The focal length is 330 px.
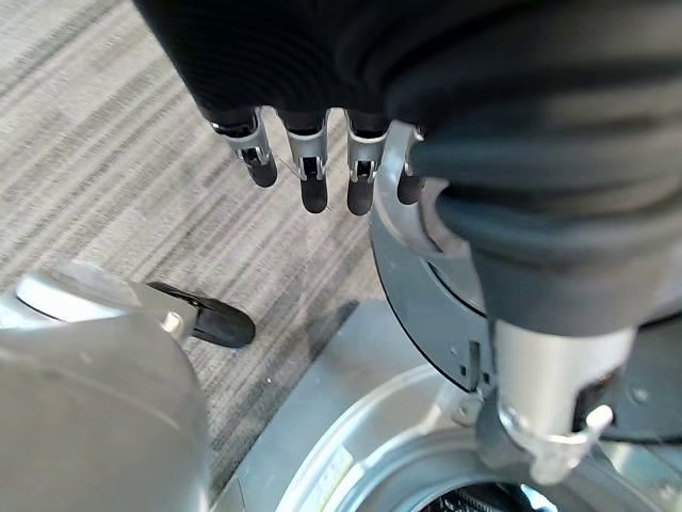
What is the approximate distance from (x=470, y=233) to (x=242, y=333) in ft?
1.674

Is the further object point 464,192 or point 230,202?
point 230,202

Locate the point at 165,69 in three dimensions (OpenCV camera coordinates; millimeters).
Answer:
(-281, -315, 514)

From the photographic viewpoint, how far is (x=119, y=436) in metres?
0.114

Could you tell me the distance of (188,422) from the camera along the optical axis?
0.145m

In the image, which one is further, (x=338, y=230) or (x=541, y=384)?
(x=338, y=230)

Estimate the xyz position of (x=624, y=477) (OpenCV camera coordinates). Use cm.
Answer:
(18.5, 13.5, 22.2)

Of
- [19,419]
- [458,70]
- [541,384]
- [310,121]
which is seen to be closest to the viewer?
[458,70]

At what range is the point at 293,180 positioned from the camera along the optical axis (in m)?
0.579

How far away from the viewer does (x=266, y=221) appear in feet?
1.845

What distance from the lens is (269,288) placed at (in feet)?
1.851

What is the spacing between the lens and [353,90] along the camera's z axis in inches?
2.91

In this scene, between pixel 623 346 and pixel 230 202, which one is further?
pixel 230 202

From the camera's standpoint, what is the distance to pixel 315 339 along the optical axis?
23.45 inches

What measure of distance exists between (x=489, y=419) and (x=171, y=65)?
638mm

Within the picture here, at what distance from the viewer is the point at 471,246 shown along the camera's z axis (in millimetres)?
67

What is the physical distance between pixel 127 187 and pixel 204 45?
0.527m

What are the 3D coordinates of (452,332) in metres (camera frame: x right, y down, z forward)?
(0.101, 0.056, 0.325)

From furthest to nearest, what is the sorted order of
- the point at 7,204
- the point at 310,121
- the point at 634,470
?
1. the point at 7,204
2. the point at 634,470
3. the point at 310,121

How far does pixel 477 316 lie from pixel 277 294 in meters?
0.362

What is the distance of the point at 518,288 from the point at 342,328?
20.91 inches

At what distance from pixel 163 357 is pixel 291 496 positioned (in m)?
0.304

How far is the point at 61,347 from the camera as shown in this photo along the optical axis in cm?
13.1
